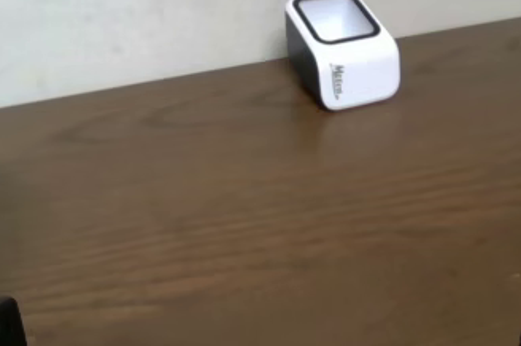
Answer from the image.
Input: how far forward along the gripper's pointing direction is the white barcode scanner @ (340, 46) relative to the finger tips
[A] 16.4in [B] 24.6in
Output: A
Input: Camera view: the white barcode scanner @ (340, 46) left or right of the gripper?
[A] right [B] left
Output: A
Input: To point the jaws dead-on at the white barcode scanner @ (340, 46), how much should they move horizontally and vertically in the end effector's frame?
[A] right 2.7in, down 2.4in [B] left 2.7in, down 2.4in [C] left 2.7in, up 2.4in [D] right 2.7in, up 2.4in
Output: A
